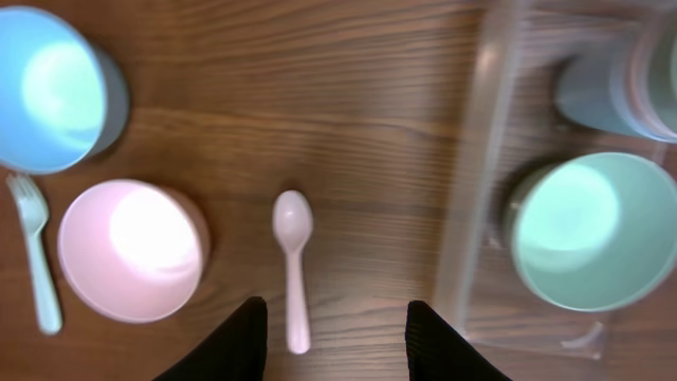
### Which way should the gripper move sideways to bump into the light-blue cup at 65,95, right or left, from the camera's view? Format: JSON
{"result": "left"}

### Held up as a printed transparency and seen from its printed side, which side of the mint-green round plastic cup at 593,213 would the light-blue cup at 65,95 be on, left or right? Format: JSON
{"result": "left"}

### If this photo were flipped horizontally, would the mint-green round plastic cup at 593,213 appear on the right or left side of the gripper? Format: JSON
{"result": "left"}

